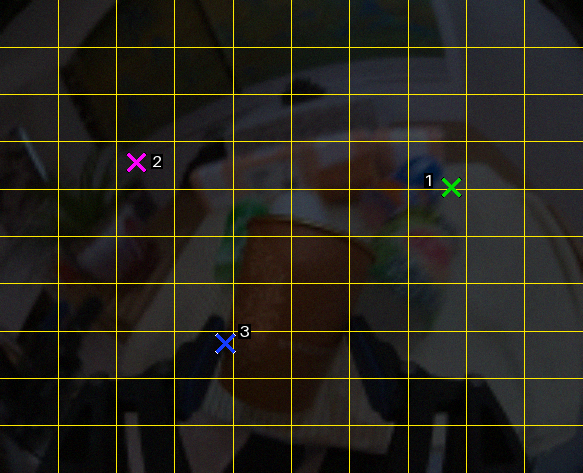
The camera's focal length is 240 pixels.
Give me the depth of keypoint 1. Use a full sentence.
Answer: Along the camera's viewing axis, keypoint 1 is 313 millimeters out.
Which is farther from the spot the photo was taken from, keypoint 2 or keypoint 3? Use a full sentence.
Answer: Of keypoint 2 and keypoint 3, the one farther from the camera is keypoint 2.
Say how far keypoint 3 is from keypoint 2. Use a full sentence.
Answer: Keypoint 3 and keypoint 2 are 2688 millimeters apart.
